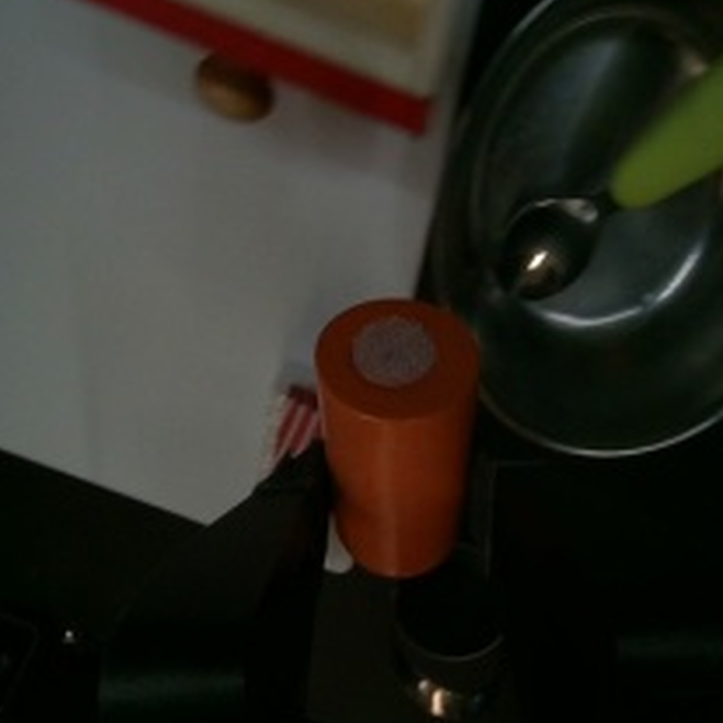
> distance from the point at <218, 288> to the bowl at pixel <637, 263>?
~0.166 m
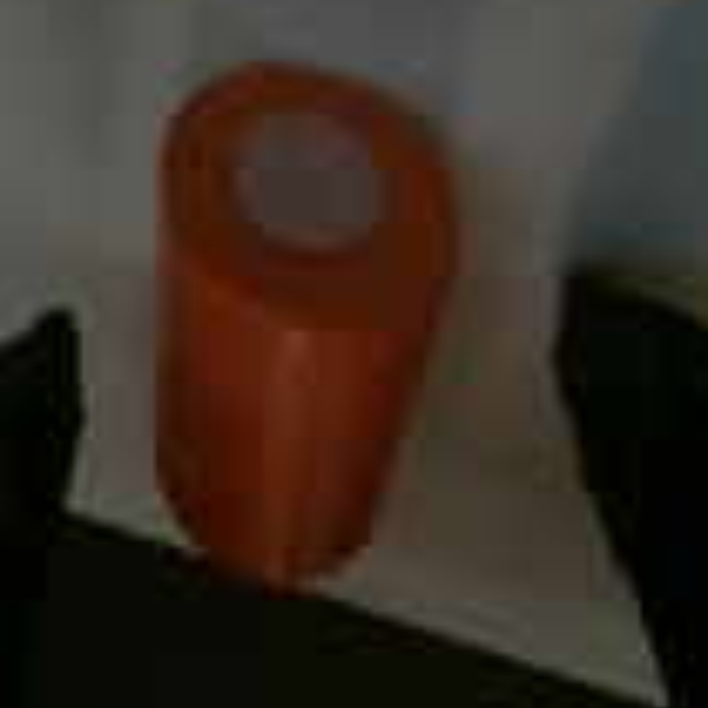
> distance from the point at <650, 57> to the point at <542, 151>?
~0.017 m
